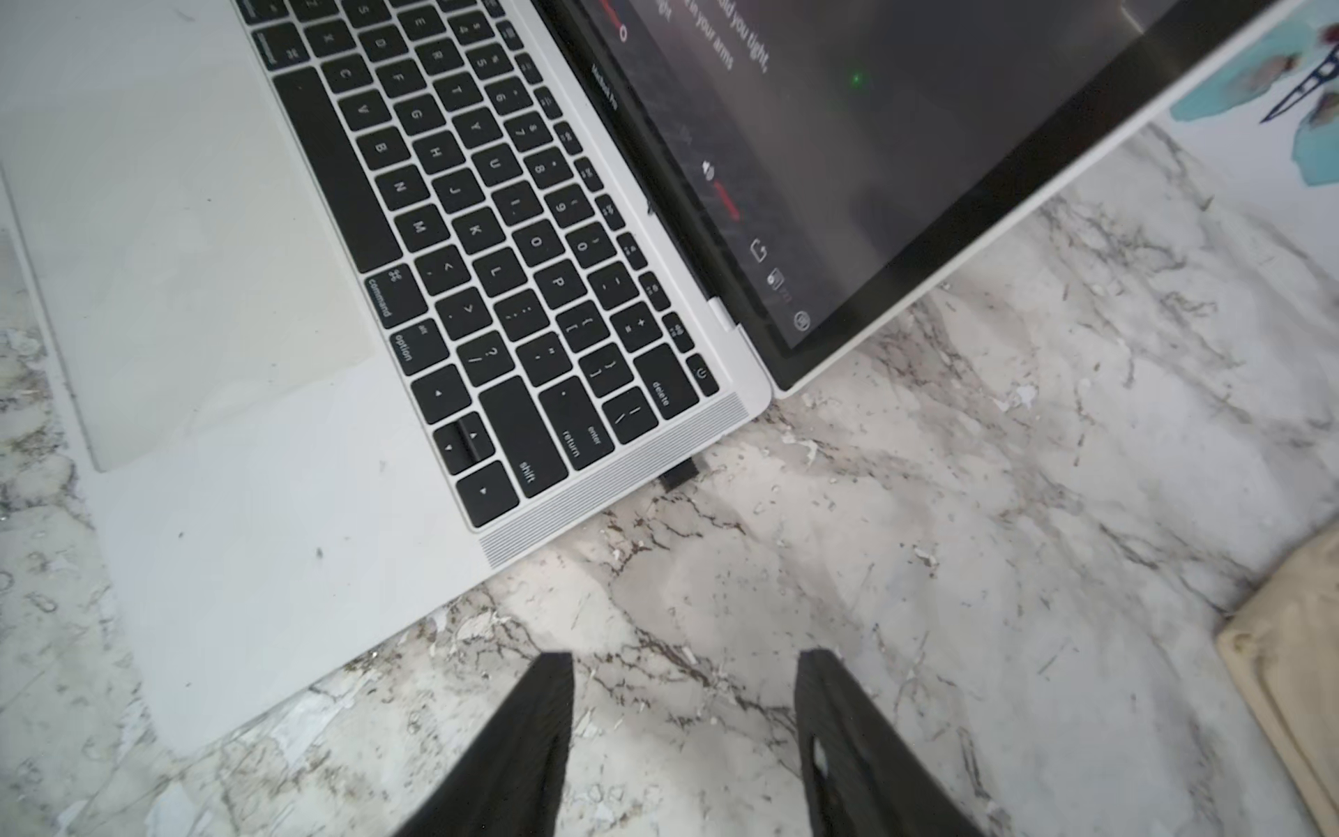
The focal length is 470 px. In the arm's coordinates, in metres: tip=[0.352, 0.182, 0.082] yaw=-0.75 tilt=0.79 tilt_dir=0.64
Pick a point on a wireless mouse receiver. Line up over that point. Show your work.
Wireless mouse receiver: pixel (681, 472)
Going straight down, the gripper lands at: (638, 639)
Error right in the picture ≈ 0.013 m
Error up in the picture ≈ 0.053 m
Picture right, in the arm's axes = (cos(yaw), sin(yaw)) = (cos(-0.75), sin(-0.75)) = (0.732, -0.682)
Picture up, in the arm's axes = (-sin(yaw), cos(yaw)) = (0.682, 0.732)
Move = error right × picture right + error up × picture up = 0.013 × (0.732, -0.682) + 0.053 × (0.682, 0.732) = (0.046, 0.030) m
New position = tip + move = (0.352, 0.182) + (0.046, 0.030) = (0.398, 0.212) m
Length of the move = √(0.046² + 0.030²) = 0.055 m
Lined up already (within 0.02 m)? 0.055 ≥ 0.02, so no
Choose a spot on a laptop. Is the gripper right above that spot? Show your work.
Laptop: pixel (252, 542)
Going straight down, the gripper lands at: (638, 639)
Error right in the picture ≈ -0.122 m
Error up in the picture ≈ 0.027 m
Picture right, in the arm's axes = (cos(yaw), sin(yaw)) = (cos(-0.75), sin(-0.75)) = (0.732, -0.682)
Picture up, in the arm's axes = (-sin(yaw), cos(yaw)) = (0.682, 0.732)
Move = error right × picture right + error up × picture up = -0.122 × (0.732, -0.682) + 0.027 × (0.682, 0.732) = (-0.071, 0.103) m
New position = tip + move = (0.352, 0.182) + (-0.071, 0.103) = (0.281, 0.285) m
Length of the move = √((-0.071)² + 0.103²) = 0.125 m
Lined up (within 0.02 m)? 0.125 ≥ 0.02, so no
